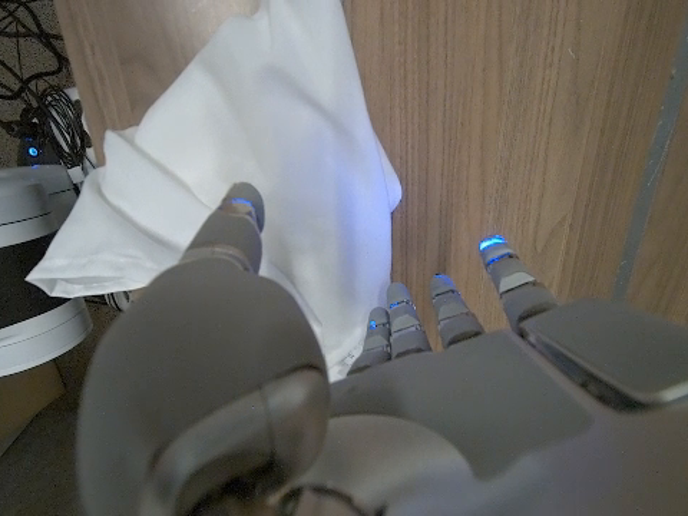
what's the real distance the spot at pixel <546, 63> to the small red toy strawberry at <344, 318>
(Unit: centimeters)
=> Not in the image.
